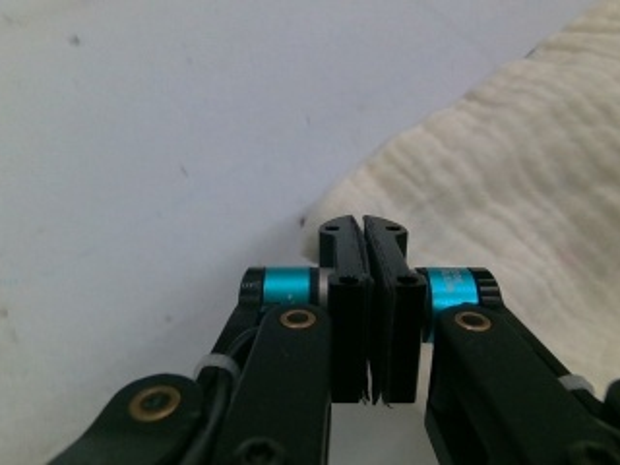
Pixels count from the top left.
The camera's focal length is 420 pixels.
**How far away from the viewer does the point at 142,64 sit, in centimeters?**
21.4 cm

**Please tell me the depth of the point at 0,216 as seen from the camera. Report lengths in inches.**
6.5 in

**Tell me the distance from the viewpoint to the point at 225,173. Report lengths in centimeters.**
18.7 cm

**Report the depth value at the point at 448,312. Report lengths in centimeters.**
7.4 cm

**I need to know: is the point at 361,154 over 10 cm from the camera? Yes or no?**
yes

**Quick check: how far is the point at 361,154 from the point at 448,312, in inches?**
5.4 in

